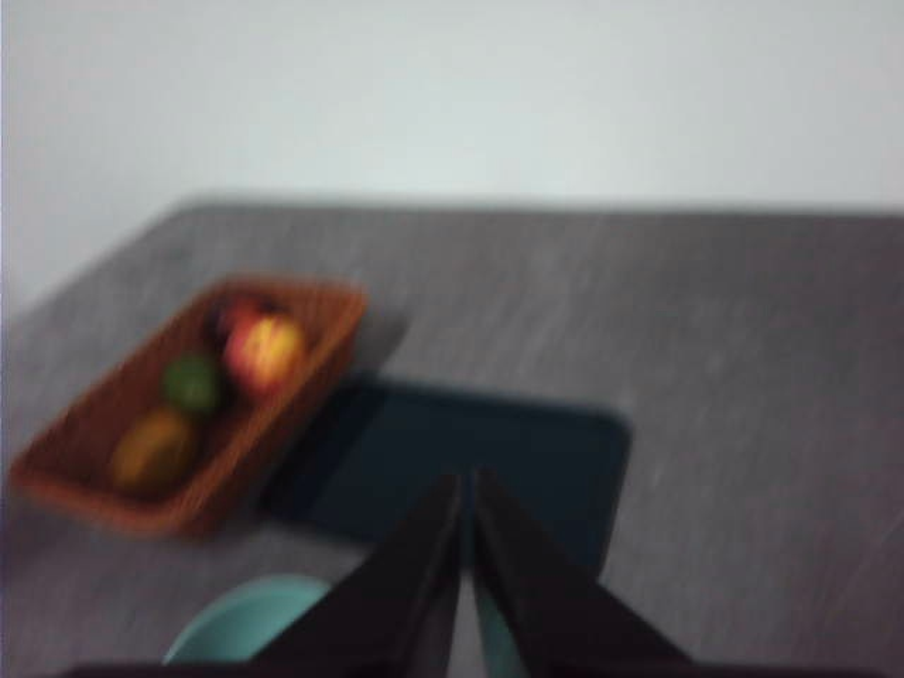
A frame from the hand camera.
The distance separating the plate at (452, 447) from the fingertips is 40.1cm.
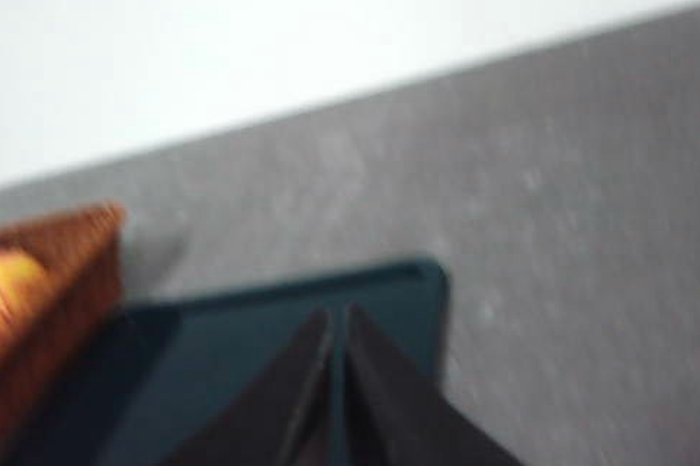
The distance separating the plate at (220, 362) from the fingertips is 30.7cm.
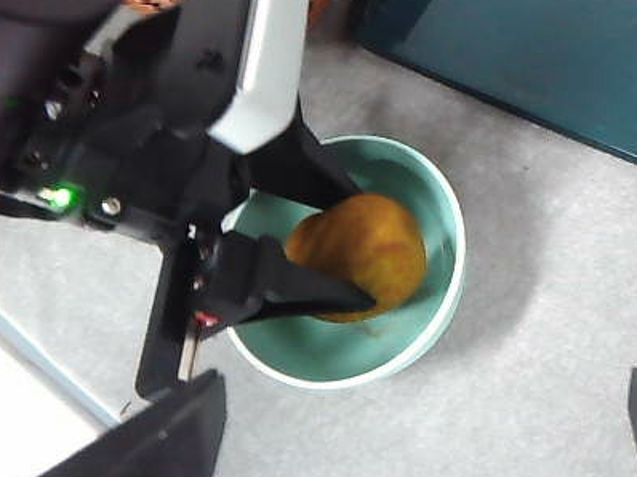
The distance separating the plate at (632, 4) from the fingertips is 32.5cm.
